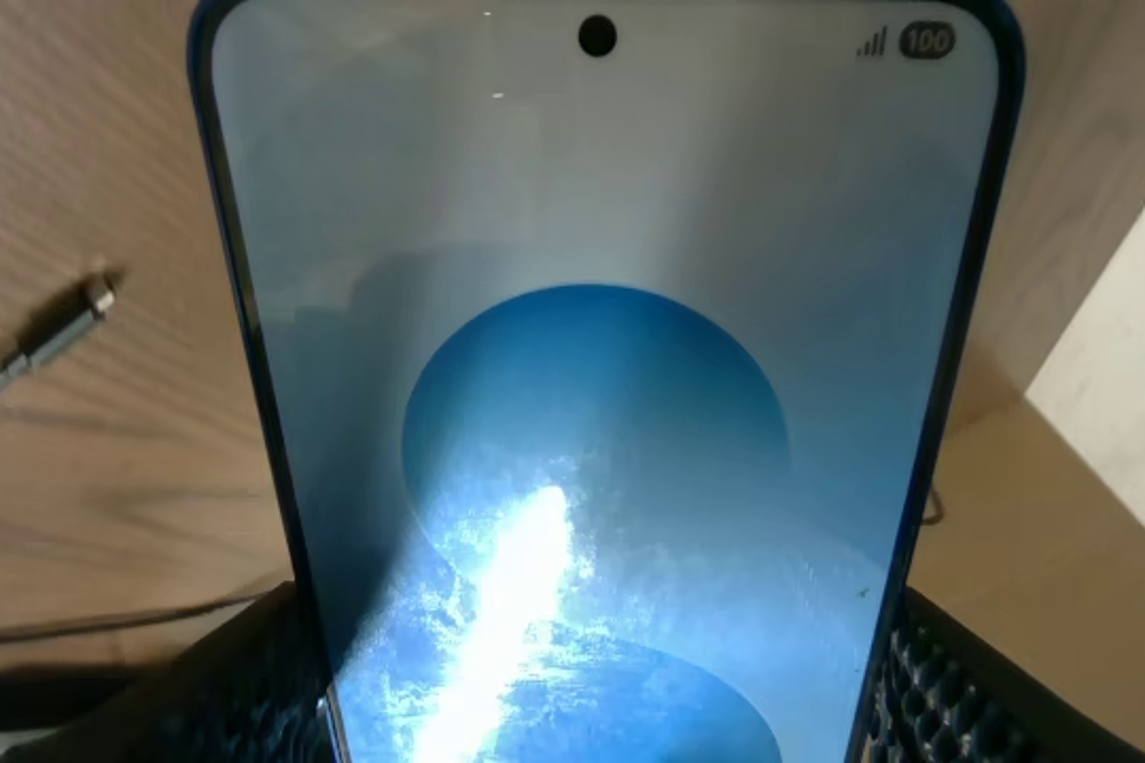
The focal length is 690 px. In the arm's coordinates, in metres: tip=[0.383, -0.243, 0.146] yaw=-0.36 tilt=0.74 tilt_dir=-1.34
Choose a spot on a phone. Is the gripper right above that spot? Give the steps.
Phone: pixel (607, 215)
Where the gripper would land: (598, 625)
Offset right in the image ≈ 0.015 m
Offset up in the image ≈ 0.049 m
Image right, in the arm's axes = (cos(yaw), sin(yaw)) = (cos(-0.36), sin(-0.36)) = (0.936, -0.352)
Image up, in the arm's axes = (-sin(yaw), cos(yaw)) = (0.352, 0.936)
Move = offset right × image right + offset up × image up = 0.015 × (0.936, -0.352) + 0.049 × (0.352, 0.936) = (0.031, 0.041) m
New position = tip + move = (0.383, -0.243) + (0.031, 0.041) = (0.414, -0.202) m
Length of the move = √(0.031² + 0.041²) = 0.051 m
Lined up (within 0.02 m)? 0.051 ≥ 0.02, so no
